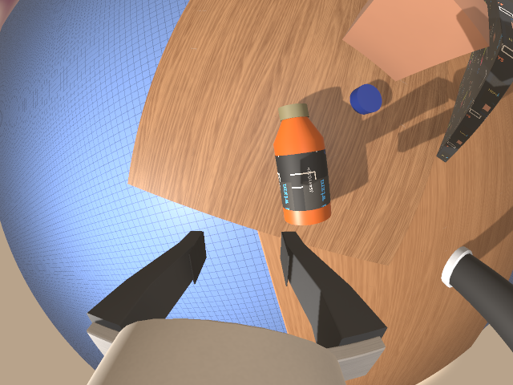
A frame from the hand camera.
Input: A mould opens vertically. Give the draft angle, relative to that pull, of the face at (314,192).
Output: ~80°
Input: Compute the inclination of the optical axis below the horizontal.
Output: ~77°
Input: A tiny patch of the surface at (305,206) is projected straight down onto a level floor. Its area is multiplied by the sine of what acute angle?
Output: ~78°
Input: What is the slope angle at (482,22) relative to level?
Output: ~0°
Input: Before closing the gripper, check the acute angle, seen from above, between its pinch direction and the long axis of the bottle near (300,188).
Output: ~81°
